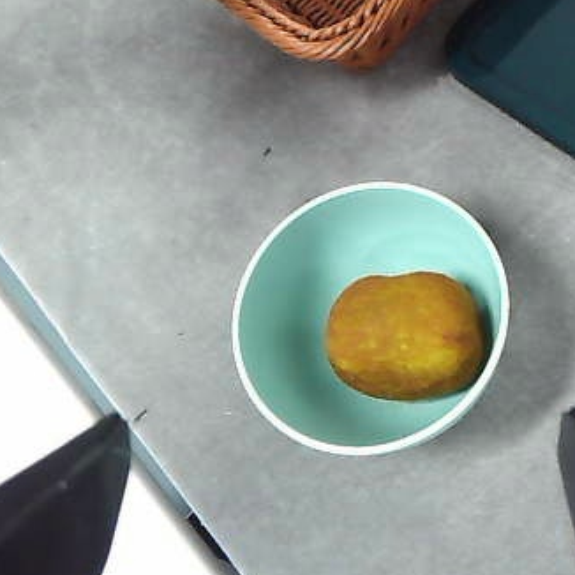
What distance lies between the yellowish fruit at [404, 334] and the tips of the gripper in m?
About 0.213m
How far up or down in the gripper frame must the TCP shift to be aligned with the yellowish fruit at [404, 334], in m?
0.084m down
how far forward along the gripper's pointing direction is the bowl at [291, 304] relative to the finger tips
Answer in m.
About 0.236m
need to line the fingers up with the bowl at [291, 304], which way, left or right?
Left
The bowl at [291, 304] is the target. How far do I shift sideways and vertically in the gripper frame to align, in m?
0.025m left, then 0.089m down
